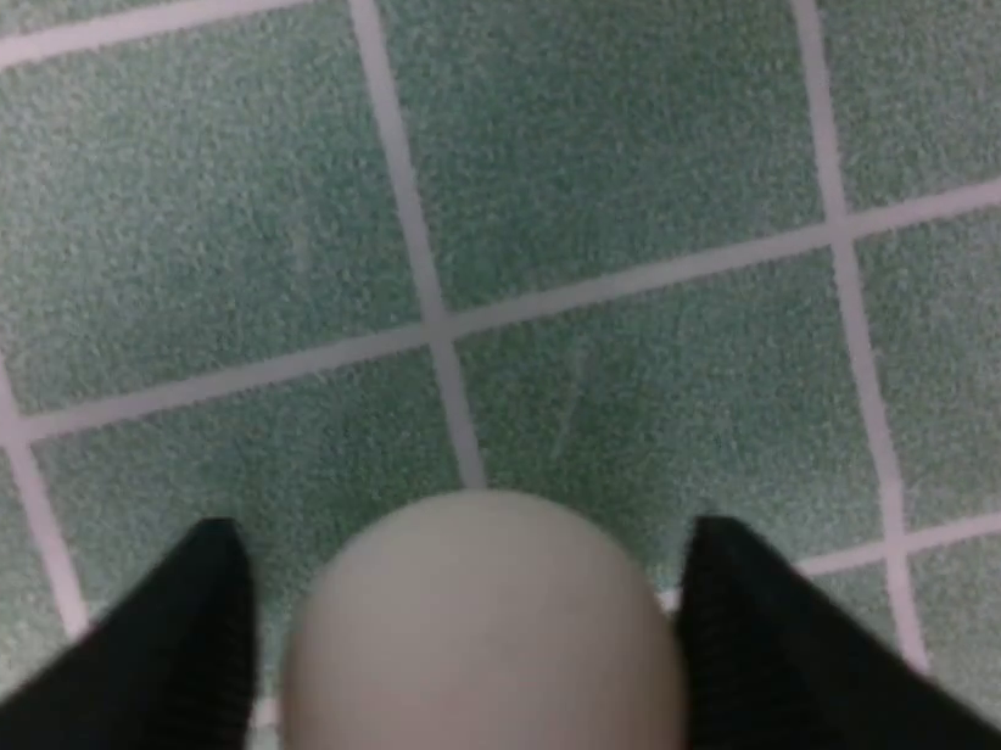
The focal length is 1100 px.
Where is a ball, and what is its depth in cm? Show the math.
Pixel: (480, 638)
Edge pixels: (295, 620), (666, 620)
Apparent size = 666 - 295 = 371 px
Actual size ~ 3.5 cm
Depth = focal length * actual size / apparent size = 1100 * 3.5 / 371 = 10.4 cm
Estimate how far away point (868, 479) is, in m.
0.134
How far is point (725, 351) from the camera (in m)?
0.130
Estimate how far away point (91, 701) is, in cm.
7.9
